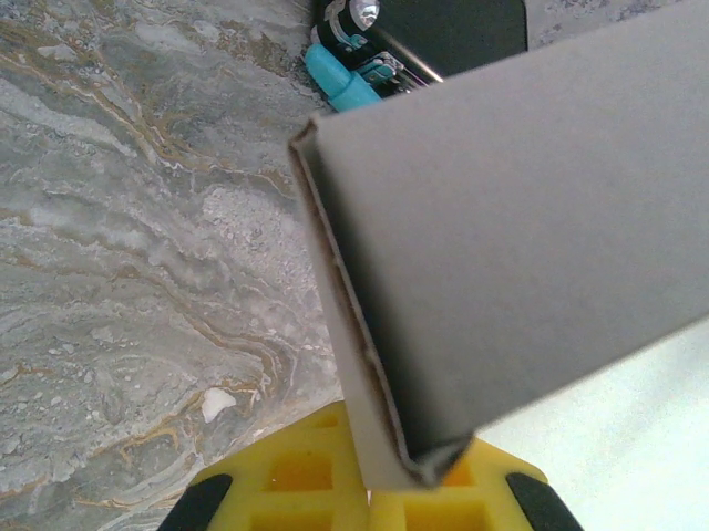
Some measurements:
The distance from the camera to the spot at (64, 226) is 21 centimeters.
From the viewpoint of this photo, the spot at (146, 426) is 23 centimeters away.
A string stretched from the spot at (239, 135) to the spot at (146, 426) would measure 19 centimeters.
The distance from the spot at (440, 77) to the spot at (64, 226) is 30 centimeters.
